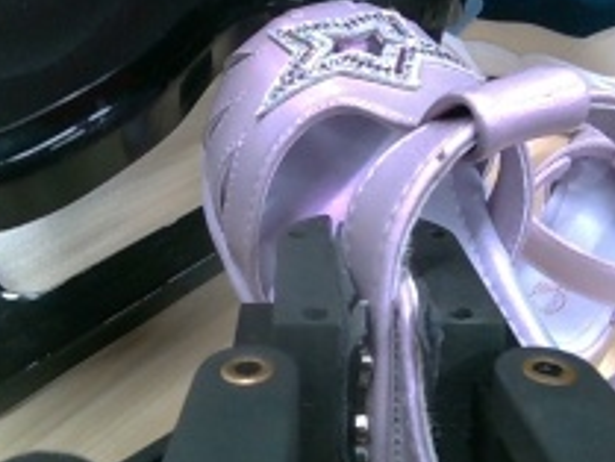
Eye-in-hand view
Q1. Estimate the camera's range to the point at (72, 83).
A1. 16.8 centimeters

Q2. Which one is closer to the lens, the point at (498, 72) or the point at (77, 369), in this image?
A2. The point at (77, 369)

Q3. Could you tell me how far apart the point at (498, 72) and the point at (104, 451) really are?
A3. 32.9 centimeters

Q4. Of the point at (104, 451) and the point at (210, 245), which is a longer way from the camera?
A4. The point at (210, 245)

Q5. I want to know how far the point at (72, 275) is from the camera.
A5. 26.2 centimeters

